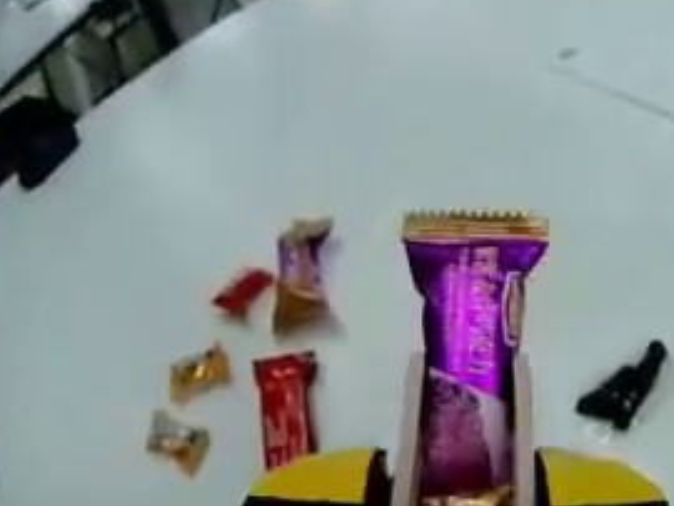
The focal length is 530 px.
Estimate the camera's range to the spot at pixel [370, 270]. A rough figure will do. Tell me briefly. About 0.33 meters from the camera.
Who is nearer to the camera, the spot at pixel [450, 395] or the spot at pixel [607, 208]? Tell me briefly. The spot at pixel [450, 395] is closer to the camera.
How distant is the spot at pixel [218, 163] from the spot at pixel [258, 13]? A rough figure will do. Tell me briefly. Best guess: 0.33 meters.
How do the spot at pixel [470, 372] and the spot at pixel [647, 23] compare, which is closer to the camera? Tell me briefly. The spot at pixel [470, 372] sits closer.
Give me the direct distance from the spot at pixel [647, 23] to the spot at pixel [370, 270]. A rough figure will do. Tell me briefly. approx 0.35 meters
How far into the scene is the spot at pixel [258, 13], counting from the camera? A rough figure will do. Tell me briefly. Estimated at 0.68 meters.
